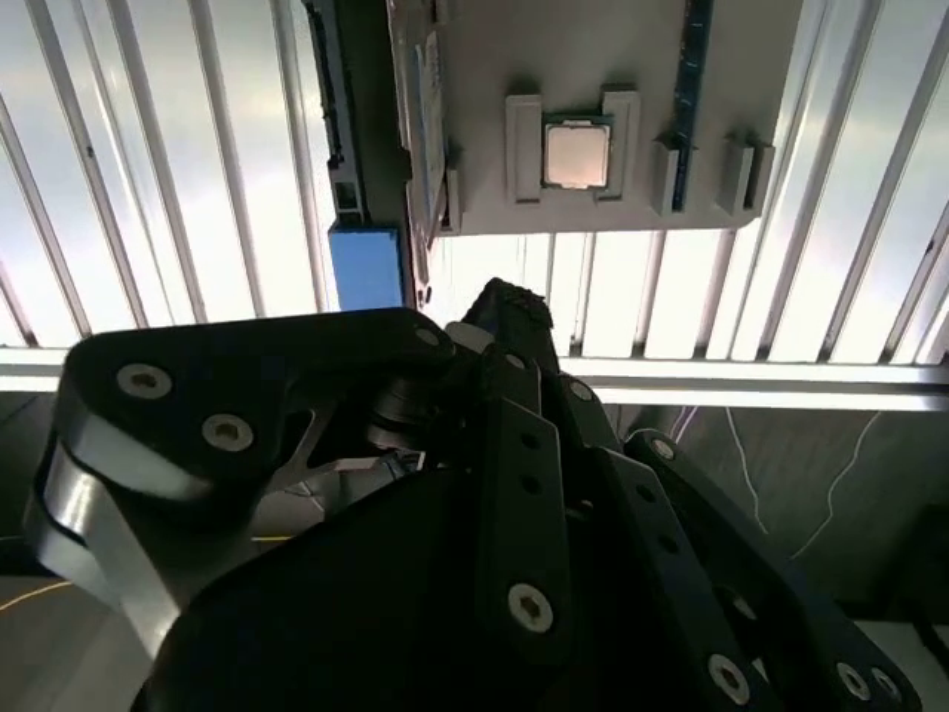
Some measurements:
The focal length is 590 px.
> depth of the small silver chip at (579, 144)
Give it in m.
approx. 0.293 meters
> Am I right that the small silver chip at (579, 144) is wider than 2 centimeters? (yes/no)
yes
